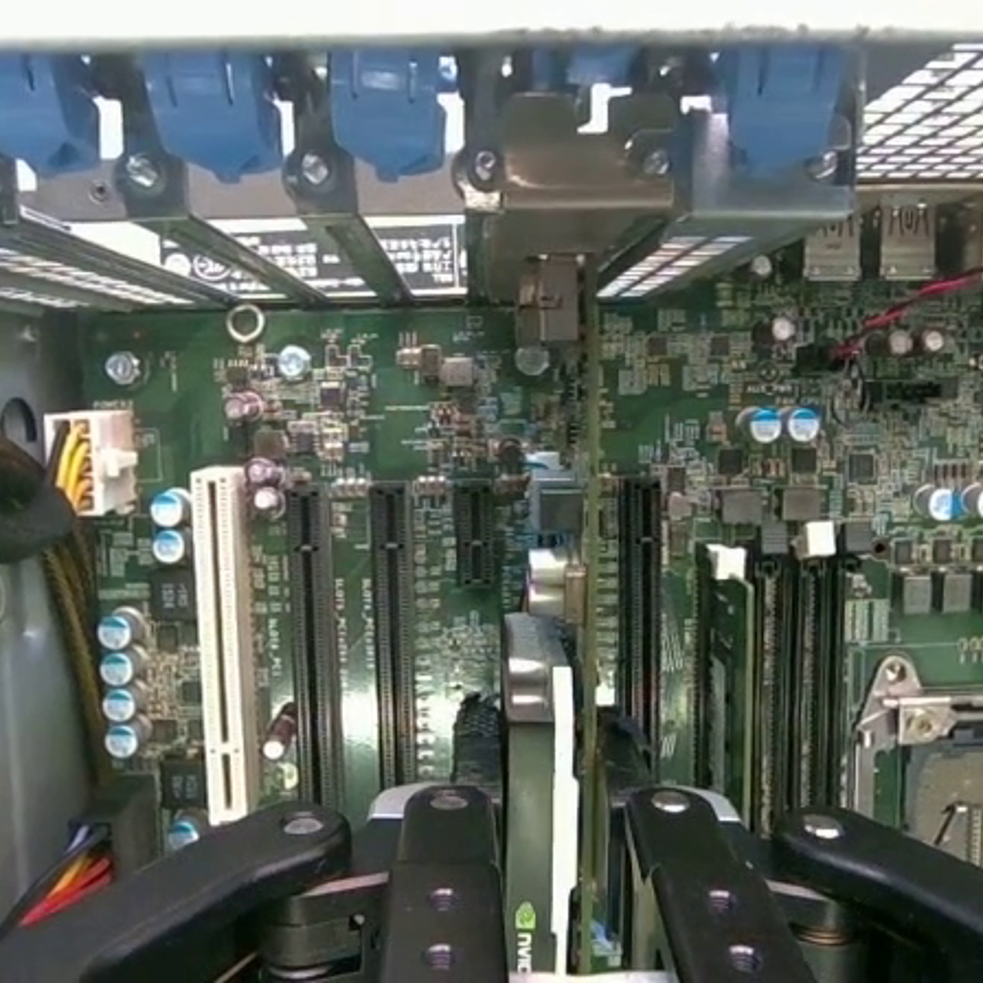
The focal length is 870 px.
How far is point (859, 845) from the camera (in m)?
0.094
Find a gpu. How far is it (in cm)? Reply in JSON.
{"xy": [538, 775], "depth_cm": 13.7}
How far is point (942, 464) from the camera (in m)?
0.219
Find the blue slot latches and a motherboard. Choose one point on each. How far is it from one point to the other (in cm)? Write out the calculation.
Blue slot latches: at (216, 106), depth ≈ 8.9 cm
Motherboard: at (852, 457), depth ≈ 21.8 cm
Offset across the image ≈ 12.4 cm
Depth offset = 21.8 − 8.9 = 12.9 cm
Total distance = √(offset across the image² + depth offset²) = √(12.4² + 12.9²) = 17.9 cm
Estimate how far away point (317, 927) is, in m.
0.092
